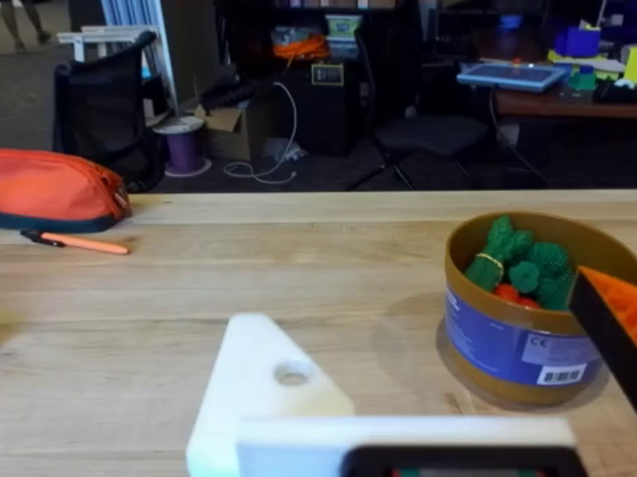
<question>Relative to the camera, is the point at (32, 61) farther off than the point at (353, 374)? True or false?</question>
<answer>true</answer>
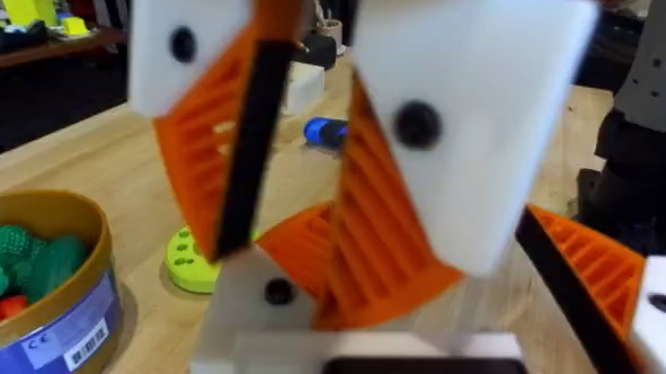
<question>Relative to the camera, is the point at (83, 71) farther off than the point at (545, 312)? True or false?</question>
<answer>true</answer>
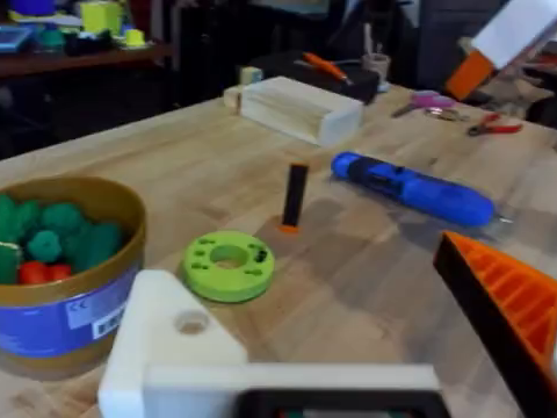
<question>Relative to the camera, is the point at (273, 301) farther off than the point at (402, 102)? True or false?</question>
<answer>false</answer>
